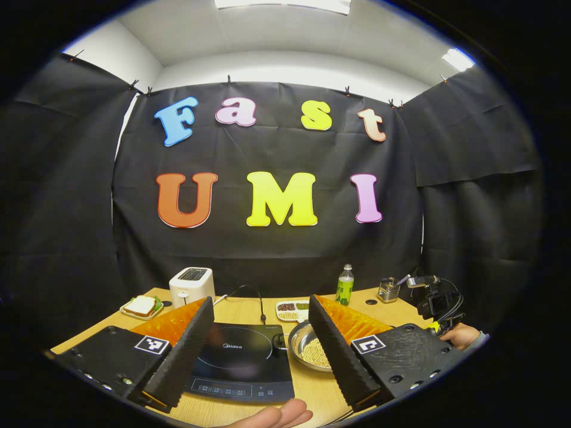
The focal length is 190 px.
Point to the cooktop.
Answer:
(237, 362)

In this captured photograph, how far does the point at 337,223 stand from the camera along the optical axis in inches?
36.11

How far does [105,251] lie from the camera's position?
22.60 inches

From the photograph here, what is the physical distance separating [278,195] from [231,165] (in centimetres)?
28.1

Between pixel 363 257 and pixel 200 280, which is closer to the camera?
pixel 200 280

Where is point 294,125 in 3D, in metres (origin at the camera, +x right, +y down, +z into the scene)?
(0.057, -0.531, 0.912)

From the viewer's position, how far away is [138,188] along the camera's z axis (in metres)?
0.73

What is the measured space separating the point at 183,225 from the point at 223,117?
67.1cm

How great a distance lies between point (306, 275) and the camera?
0.88 meters

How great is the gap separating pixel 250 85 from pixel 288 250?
1.08 meters

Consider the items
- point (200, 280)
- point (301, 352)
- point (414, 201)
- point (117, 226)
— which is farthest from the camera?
point (414, 201)

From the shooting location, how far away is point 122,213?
67.7 centimetres

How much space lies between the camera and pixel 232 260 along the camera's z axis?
32.77 inches

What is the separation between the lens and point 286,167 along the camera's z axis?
35.44 inches

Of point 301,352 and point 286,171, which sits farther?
point 286,171

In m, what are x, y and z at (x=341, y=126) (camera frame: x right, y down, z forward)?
(0.331, -0.567, 0.955)

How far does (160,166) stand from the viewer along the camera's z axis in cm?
78.2

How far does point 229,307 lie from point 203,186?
617 mm
